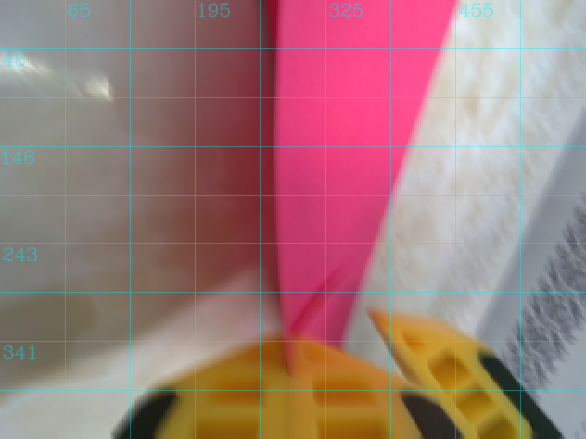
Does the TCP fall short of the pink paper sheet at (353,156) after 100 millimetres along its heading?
No.
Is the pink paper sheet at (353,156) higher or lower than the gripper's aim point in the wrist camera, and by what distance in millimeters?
Up: 38 millimetres.
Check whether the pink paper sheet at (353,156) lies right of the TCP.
Yes.
